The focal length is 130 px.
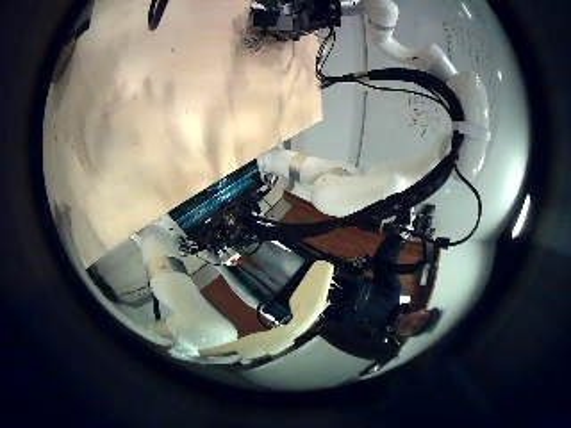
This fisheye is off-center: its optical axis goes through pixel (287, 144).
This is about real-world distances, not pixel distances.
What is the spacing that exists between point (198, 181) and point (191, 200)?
0.358 ft

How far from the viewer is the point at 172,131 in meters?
0.209

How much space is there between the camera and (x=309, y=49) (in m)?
0.506

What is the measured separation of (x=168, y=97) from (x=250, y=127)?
21.6cm

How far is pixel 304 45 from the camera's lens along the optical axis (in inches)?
18.52

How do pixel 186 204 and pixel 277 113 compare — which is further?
pixel 277 113

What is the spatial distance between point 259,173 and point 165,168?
0.315 metres

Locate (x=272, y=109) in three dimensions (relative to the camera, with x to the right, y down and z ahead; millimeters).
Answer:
(-48, -109, 415)

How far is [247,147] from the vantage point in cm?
36.9

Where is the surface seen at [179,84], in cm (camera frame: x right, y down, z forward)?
(-20.7, -11.5, 20.0)

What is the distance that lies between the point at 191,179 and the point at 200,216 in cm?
16.0

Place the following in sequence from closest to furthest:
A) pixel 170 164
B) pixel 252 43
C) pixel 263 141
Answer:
pixel 170 164
pixel 252 43
pixel 263 141

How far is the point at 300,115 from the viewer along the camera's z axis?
1.810 feet

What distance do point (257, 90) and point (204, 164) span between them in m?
0.238

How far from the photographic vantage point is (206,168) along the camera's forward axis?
283 mm

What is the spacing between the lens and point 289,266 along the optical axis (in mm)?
526

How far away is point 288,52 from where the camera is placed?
412 millimetres

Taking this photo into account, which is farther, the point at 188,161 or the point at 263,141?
the point at 263,141

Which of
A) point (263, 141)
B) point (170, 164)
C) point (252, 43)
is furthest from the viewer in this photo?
point (263, 141)

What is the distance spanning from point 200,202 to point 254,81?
37.5cm

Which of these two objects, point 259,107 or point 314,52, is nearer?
point 259,107

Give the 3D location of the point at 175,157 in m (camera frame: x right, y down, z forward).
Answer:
(-0.226, 0.027, 0.223)

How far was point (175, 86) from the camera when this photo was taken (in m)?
0.195
